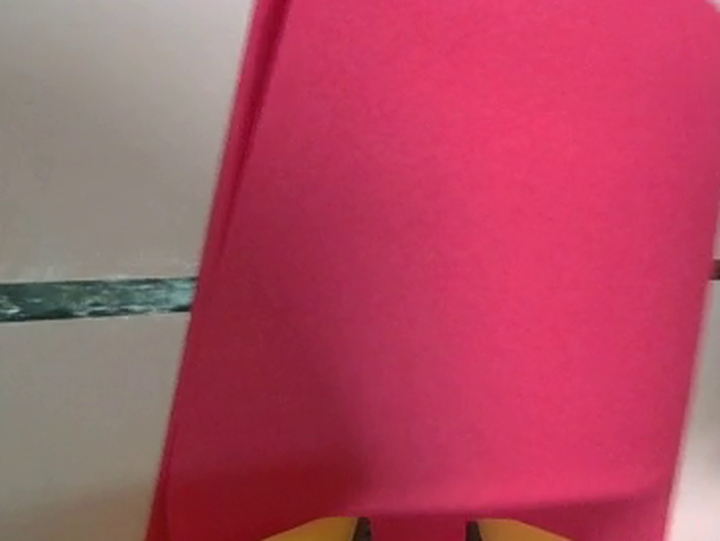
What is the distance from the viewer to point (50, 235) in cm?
8.4

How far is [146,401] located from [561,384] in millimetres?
67

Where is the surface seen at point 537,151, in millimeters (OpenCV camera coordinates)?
(28, -19, 120)

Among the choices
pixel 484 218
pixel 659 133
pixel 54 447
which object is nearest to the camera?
pixel 54 447

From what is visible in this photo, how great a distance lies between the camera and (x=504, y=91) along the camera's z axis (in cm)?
11.6

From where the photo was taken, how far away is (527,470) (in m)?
0.122

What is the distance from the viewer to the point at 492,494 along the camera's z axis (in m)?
0.119

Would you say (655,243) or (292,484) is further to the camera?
(655,243)

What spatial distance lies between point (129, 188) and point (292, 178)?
2.0 cm

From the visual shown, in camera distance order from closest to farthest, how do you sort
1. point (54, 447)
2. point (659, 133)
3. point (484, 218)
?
point (54, 447) → point (484, 218) → point (659, 133)

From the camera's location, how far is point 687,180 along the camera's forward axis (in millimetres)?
141

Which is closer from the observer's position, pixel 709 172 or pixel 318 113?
pixel 318 113

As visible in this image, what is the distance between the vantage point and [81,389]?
87 millimetres

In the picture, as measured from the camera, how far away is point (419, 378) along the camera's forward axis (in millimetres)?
110

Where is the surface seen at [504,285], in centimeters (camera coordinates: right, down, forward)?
(2.2, 0.2, 11.8)

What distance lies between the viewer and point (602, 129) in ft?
0.419

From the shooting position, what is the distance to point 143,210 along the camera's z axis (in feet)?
0.294

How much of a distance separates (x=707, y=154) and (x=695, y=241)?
1.7 centimetres

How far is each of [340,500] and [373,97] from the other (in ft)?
0.177

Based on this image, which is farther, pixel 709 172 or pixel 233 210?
pixel 709 172

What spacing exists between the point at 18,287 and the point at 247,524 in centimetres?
3.9

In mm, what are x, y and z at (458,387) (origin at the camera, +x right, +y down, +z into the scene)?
(15, 17, 114)

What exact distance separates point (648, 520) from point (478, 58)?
0.291ft
